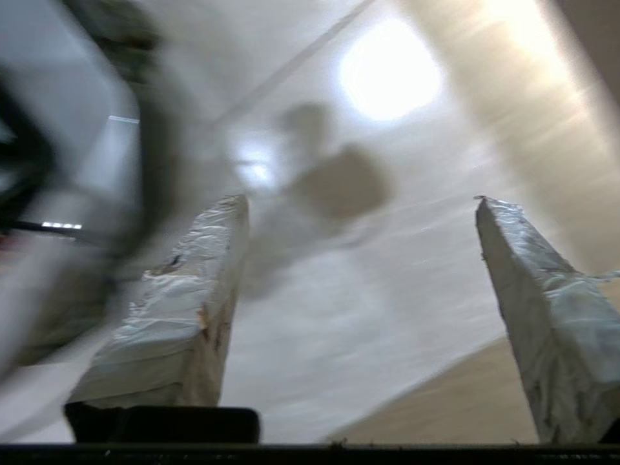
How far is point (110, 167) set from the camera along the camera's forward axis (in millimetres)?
411

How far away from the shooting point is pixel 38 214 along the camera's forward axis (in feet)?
1.428

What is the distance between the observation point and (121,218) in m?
0.460

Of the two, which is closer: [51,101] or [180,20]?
[51,101]

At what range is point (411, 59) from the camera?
52.8cm

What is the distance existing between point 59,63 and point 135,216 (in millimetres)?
173

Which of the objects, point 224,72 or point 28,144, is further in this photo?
point 224,72

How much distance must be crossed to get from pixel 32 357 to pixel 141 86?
367 mm

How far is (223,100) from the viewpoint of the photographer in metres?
0.572

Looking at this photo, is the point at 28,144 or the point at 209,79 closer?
the point at 28,144

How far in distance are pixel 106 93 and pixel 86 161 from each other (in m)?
0.067

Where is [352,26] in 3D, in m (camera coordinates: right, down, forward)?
(0.056, -0.264, 0.524)

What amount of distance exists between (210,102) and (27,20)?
232mm

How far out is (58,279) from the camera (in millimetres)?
495

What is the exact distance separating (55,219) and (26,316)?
150 millimetres

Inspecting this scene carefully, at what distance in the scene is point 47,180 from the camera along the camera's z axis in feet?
1.381

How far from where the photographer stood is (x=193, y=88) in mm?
571

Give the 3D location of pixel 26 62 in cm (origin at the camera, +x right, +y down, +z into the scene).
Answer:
(-25.6, -15.4, 38.5)

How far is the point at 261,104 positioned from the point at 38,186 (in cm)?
28.1

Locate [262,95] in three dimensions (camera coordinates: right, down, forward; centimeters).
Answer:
(-6.1, -18.5, 56.2)

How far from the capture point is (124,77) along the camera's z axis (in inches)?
16.94
